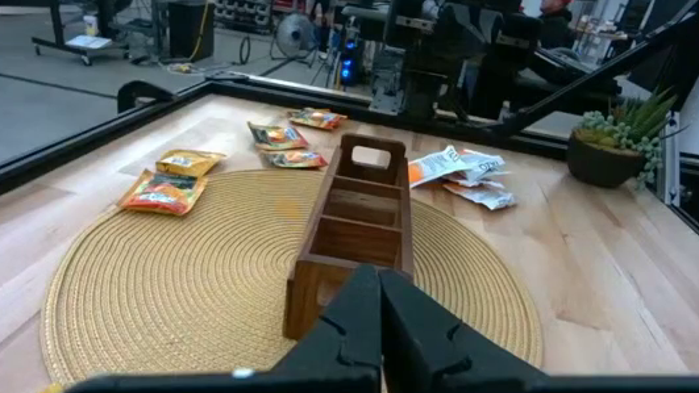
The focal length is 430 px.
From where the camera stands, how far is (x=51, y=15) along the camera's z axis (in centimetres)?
347.9

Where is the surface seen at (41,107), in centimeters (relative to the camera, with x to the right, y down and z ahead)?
(-198.2, -57.5, 270.8)

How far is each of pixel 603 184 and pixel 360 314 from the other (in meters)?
0.659

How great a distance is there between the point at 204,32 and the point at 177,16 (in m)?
0.239

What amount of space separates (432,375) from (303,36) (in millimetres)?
3614

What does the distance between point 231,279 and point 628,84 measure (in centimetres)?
73.3

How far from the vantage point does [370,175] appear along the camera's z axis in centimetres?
46.1

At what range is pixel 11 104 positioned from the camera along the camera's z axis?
8.747 feet

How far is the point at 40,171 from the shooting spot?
1.381ft

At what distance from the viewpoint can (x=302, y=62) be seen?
338.2 cm

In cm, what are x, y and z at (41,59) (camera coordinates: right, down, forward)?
(-264.5, -117.5, 362.8)

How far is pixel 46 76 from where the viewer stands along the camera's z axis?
3239 mm

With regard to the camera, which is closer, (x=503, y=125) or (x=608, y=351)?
(x=608, y=351)

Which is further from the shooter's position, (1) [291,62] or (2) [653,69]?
(1) [291,62]

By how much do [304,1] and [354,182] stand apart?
3.571 m

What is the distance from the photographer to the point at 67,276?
0.971 feet

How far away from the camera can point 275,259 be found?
35.3cm

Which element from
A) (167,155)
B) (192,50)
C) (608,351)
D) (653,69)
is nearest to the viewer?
(608,351)

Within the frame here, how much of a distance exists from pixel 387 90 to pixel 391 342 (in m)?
0.697

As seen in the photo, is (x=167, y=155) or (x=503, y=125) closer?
(x=167, y=155)

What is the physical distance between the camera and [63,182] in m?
0.417

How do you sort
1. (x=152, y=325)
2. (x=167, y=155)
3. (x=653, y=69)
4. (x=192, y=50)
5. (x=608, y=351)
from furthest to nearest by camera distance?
(x=192, y=50) → (x=653, y=69) → (x=167, y=155) → (x=608, y=351) → (x=152, y=325)

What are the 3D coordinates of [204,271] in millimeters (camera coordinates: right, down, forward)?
(-112, 58, 325)
